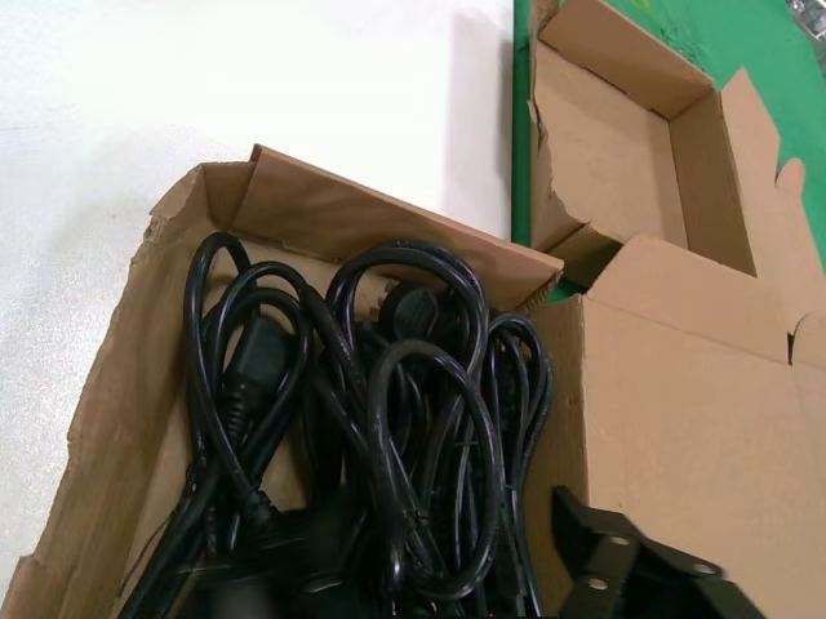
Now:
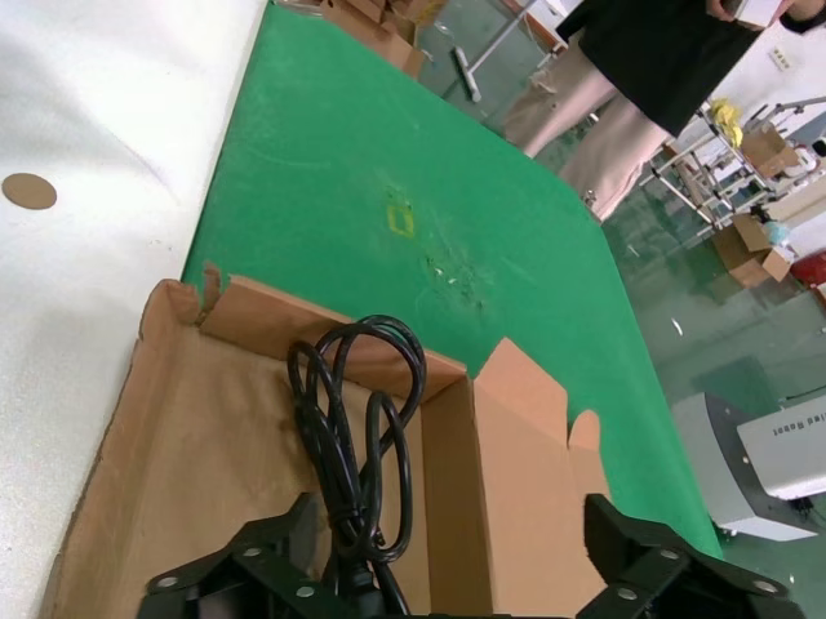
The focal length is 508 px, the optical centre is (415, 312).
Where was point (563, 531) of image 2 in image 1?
[777, 219]
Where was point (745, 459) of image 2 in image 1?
out of view
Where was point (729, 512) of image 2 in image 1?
out of view
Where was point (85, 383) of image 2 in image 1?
[484, 57]
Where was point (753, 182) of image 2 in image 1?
out of view
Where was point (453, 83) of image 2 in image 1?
out of view
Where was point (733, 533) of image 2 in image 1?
out of view
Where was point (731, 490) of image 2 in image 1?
out of view
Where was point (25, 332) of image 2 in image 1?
[451, 23]
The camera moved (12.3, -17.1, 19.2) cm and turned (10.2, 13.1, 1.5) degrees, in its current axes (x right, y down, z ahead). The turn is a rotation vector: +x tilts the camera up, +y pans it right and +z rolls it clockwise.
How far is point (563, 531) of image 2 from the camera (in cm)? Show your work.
In image 1: (777, 219)
Lens distortion: small
Without the rotation = (777, 219) rotated by (-10.2, -13.1, -1.5) degrees = (619, 310)
Shift in y = 310 - 531 = -221 px
Pixels from centre = 310 - 312 = -2 px
Depth = (focal length × move down - pixels from centre × move ahead) / shift = (508 × (-17.1) - (-2) × 19.2) / (-221) = (-8686.8 - (-38.4)) / (-221) = -8648.4 / (-221) = 39.1 cm
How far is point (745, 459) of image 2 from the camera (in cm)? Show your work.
In image 1: out of view, so can't triangulate
Estimated depth ≈ 198.3 cm
